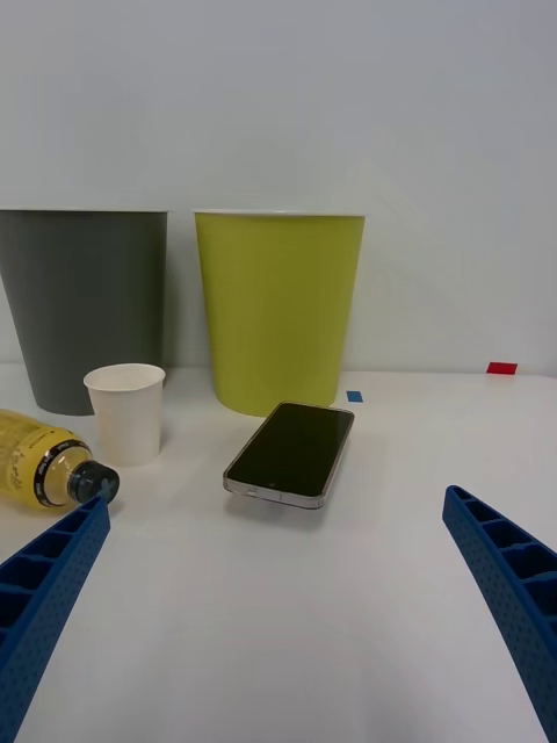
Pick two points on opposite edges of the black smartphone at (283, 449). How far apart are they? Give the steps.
True size: about 7.9 cm
Opposite edges: (248, 442), (338, 462)
Size in the image = sqrt((338 - 248)^2 + (462 - 442)^2) = 92 px
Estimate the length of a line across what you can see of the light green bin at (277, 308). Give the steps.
True size: about 16.5 cm
Opposite edges: (207, 312), (348, 315)
Size in the image = sqrt((348 - 207)^2 + (315 - 312)^2) = 141 px
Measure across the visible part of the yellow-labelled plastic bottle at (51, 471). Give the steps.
True size: about 6.1 cm
Opposite edges: (39, 508), (65, 430)
Size in the image = sqrt((65 - 39)^2 + (508 - 430)^2) = 82 px
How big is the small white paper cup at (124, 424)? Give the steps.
True size: about 10.0 cm
Opposite edges: (124, 363), (124, 466)
Size in the image = 466 - 363 = 103 px
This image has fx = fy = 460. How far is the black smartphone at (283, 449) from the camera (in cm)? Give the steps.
Depth = focal length * true size / size in the image = 460 * 7.9 / 92 = 39.5 cm
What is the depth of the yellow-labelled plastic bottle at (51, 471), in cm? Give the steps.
Depth = focal length * true size / size in the image = 460 * 6.1 / 82 = 34.2 cm
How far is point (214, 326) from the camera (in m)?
0.533
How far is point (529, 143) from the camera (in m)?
0.575
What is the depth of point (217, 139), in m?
0.571
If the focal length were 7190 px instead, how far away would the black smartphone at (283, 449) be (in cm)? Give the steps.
Depth = focal length * true size / size in the image = 7190 * 7.9 / 92 = 617.4 cm
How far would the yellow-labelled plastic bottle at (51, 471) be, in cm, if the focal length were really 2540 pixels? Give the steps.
Depth = focal length * true size / size in the image = 2540 * 6.1 / 82 = 189.0 cm
